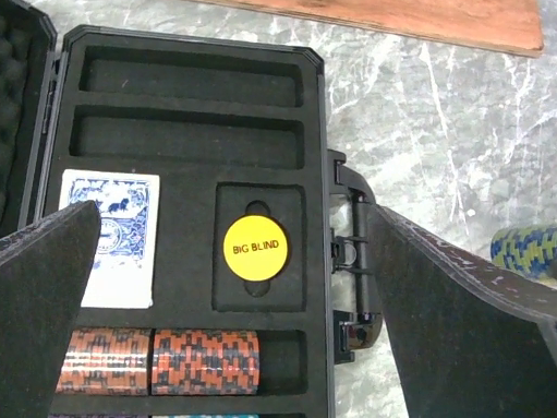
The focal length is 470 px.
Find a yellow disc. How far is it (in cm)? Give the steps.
Pixel: (256, 249)
Edges: (256, 215), (256, 281)
Size in pixels = 281 − 215 = 66 px
Actual size ≈ 4.8 cm
Distance from the camera = focal length × actual size / size in pixels = 470 × 4.8 / 66 = 34.2 cm
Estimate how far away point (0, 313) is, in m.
0.093
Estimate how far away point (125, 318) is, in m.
0.305
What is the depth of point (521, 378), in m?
0.066
